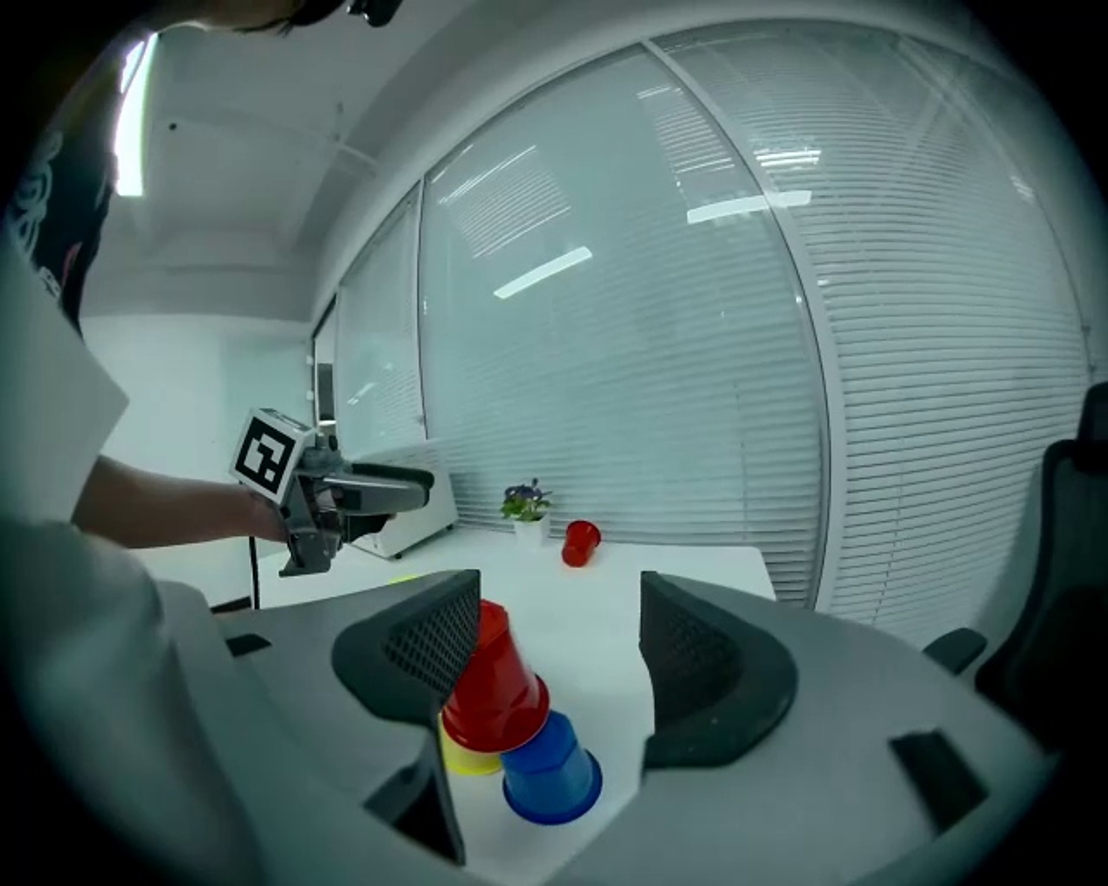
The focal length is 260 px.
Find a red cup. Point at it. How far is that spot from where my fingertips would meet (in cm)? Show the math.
Where the fingertips would meet: pixel (539, 567), depth ~ 10.7 cm
Red cup: pixel (582, 537), depth ~ 48.5 cm
Forward = object depth - fingertip depth = 48.5 - 10.7 = 37.8 cm
Right of the fingertips ~ 5.8 cm
Down from the fingertips ~ 12.6 cm
Total distance = sqrt(forward**2 + right**2 + down**2) = sqrt(37.8**2 + 5.8**2 + 12.6**2) = 40.3 cm
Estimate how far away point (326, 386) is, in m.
2.02
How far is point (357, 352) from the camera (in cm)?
120.1
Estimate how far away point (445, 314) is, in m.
0.79
